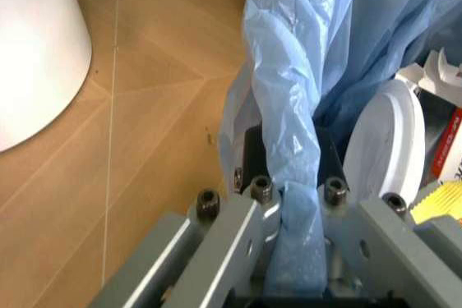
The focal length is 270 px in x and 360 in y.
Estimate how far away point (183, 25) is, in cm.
67.9
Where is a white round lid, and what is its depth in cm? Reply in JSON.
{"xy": [386, 148], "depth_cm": 15.0}
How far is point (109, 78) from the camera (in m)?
0.579
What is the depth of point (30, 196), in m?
0.451
